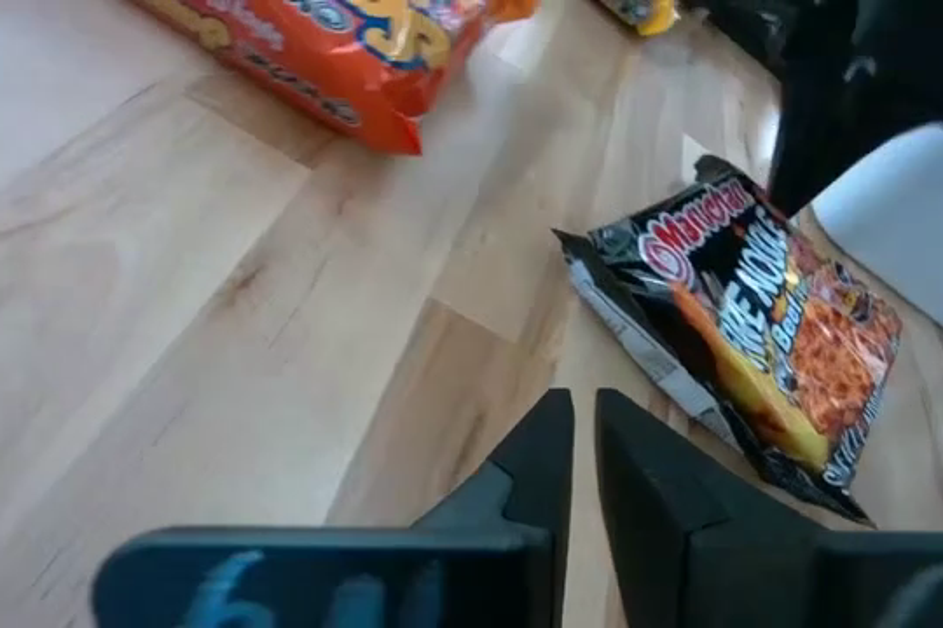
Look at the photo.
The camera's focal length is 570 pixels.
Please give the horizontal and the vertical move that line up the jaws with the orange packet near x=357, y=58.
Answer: The alignment correction needed for the orange packet near x=357, y=58 in the gripper's frame is 5.7 cm to the left and 6.9 cm up.
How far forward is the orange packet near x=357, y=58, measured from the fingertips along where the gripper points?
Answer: Along where the gripper points, the separation between its tips and the orange packet near x=357, y=58 is 6.4 cm.
